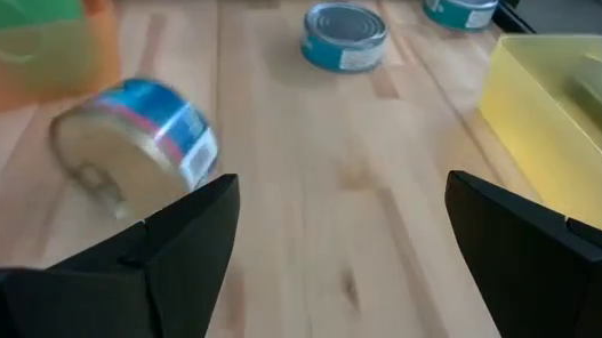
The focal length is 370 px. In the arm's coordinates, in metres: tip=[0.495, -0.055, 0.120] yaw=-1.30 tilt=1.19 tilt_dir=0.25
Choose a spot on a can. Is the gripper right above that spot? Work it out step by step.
Can: pixel (136, 144)
Going straight down, the gripper lands: below the image
Offset right in the image ≈ -0.097 m
Offset up in the image ≈ 0.061 m
Image right, in the arm's axes = (cos(yaw), sin(yaw)) = (cos(-1.30), sin(-1.30)) = (0.267, -0.964)
Image up, in the arm's axes = (-sin(yaw), cos(yaw)) = (0.964, 0.267)
Move = offset right × image right + offset up × image up = -0.097 × (0.267, -0.964) + 0.061 × (0.964, 0.267) = (0.033, 0.110) m
Target = tip + move = (0.495, -0.055) + (0.033, 0.110) = (0.528, 0.055) m
Distance to move = √(0.033² + 0.110²) = 0.115 m
Lined up (within 0.02 m)? 0.115 ≥ 0.02, so no
